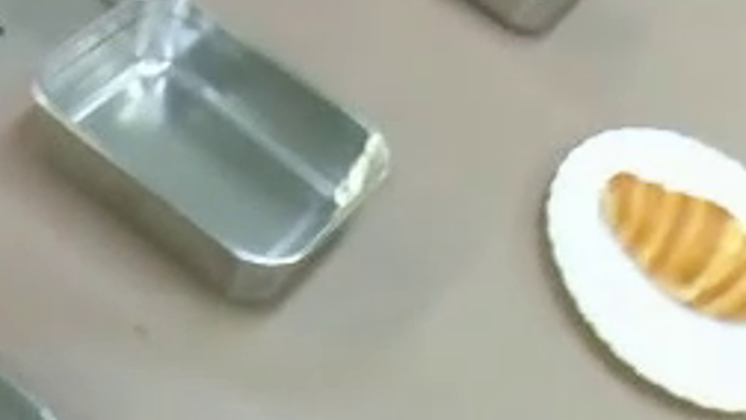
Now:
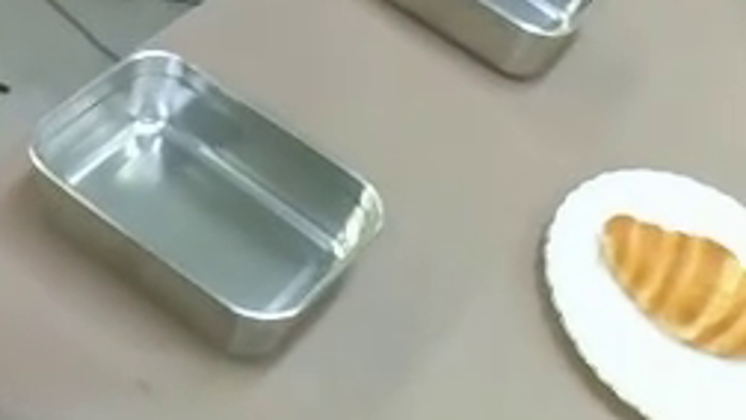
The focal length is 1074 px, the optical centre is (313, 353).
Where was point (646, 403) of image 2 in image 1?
[643, 363]
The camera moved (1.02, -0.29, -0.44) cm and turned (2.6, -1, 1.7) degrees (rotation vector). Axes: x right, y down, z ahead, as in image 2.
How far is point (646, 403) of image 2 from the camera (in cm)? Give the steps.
In image 1: (643, 363)
Lens distortion: too large to triangulate
Estimated depth ≈ 63.8 cm
